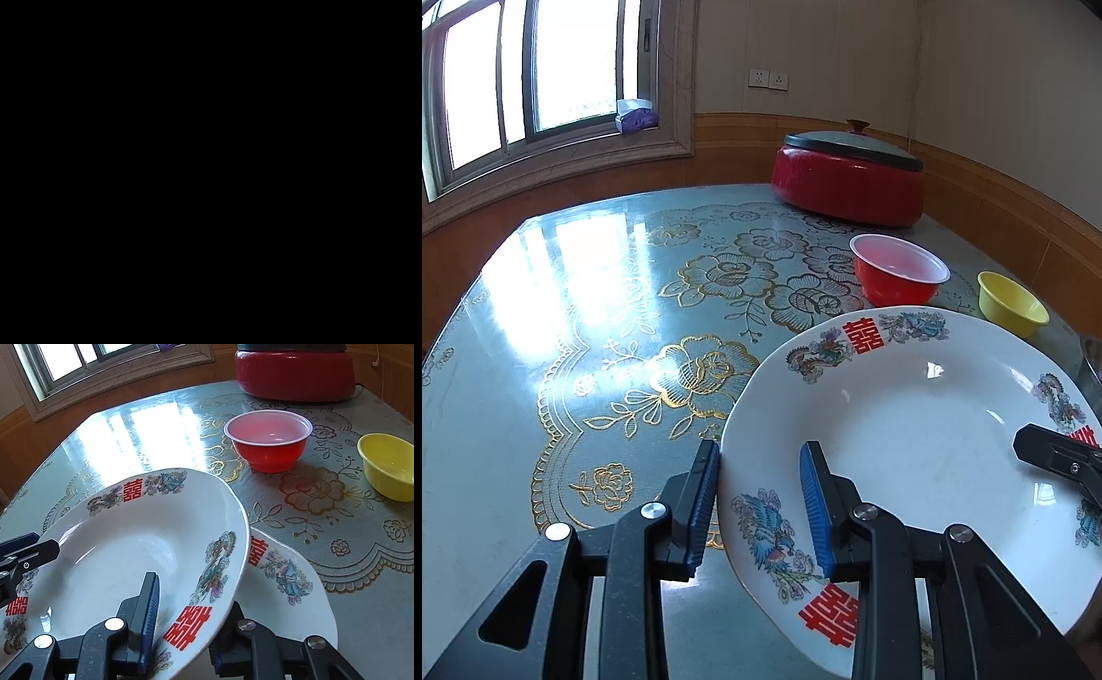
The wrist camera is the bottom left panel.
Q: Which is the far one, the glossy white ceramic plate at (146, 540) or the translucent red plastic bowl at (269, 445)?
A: The translucent red plastic bowl is the more distant one.
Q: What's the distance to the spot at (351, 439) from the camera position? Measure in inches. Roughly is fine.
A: Estimated at 13 in.
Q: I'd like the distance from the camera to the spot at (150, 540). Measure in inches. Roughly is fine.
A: Looks like 7 in.
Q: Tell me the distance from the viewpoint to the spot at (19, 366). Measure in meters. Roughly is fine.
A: It's roughly 1.05 m from the lens.
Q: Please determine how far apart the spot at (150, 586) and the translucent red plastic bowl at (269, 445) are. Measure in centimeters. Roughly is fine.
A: I get 21 cm.
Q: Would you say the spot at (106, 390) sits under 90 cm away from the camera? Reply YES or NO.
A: NO
